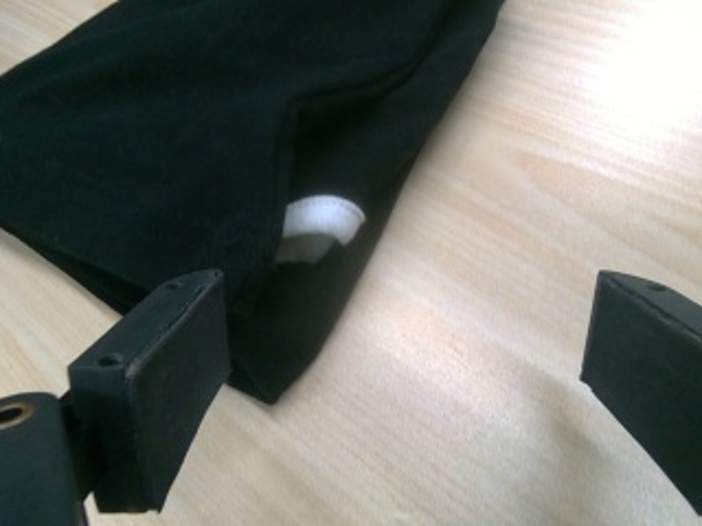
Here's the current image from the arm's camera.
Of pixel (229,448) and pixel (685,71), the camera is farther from pixel (685,71).
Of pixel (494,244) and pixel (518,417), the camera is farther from pixel (494,244).
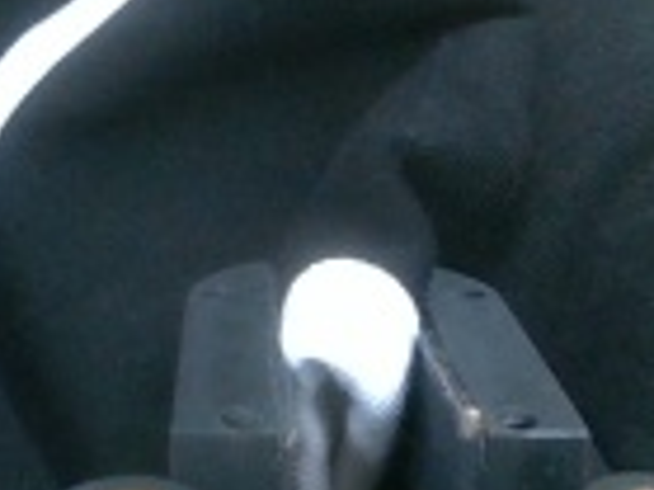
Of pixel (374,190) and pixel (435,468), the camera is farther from pixel (374,190).
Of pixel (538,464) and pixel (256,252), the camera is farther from pixel (256,252).
